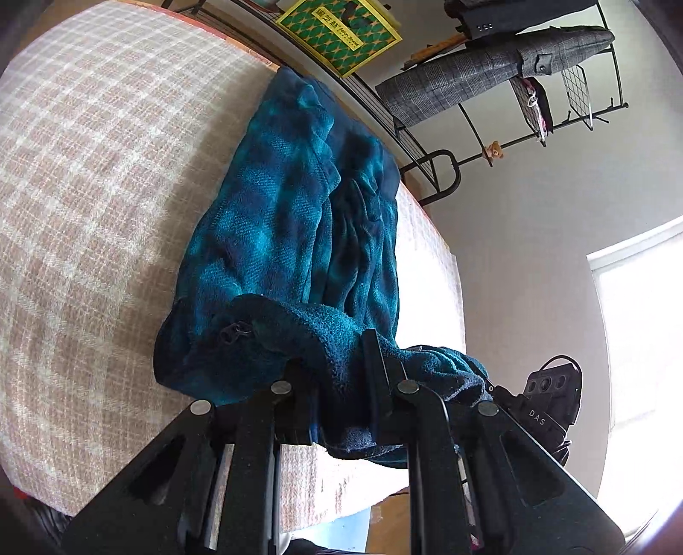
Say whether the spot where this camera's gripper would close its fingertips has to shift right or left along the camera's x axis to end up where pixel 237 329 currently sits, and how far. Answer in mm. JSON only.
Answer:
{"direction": "left", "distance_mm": 45}

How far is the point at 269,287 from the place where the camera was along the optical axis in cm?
20.5

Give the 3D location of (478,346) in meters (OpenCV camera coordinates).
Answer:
(0.650, 0.353, 1.091)

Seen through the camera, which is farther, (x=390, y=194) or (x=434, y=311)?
(x=434, y=311)

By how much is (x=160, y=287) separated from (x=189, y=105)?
208 mm

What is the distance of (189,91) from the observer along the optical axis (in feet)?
0.714

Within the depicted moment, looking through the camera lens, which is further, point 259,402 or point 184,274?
point 184,274

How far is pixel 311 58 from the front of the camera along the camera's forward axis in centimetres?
66.2

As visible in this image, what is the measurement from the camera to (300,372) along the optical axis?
84mm

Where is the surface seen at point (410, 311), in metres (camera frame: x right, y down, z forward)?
(0.115, 0.067, 0.426)

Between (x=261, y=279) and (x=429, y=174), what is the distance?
4.027ft

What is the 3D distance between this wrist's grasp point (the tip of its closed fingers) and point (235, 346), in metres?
0.052

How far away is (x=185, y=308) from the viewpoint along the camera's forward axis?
156mm

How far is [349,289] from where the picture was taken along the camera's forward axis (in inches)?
10.58

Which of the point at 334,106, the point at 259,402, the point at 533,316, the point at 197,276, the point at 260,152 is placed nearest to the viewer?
the point at 259,402

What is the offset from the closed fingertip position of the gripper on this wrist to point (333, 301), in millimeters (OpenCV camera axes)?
(-7, -6, 124)

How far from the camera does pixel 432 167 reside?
1.262m

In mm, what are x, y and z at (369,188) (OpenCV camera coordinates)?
(38, -112, 340)

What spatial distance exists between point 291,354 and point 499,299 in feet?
4.221

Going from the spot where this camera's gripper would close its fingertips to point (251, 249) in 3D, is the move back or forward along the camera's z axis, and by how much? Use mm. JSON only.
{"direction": "forward", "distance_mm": 66}

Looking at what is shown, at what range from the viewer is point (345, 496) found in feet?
0.757

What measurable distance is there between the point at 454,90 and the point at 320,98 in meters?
0.607

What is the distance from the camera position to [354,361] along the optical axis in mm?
92

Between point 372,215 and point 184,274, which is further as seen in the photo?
point 372,215

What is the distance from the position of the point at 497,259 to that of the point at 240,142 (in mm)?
1323

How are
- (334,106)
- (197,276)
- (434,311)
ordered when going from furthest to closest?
(434,311)
(334,106)
(197,276)

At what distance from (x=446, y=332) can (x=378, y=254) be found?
0.358m
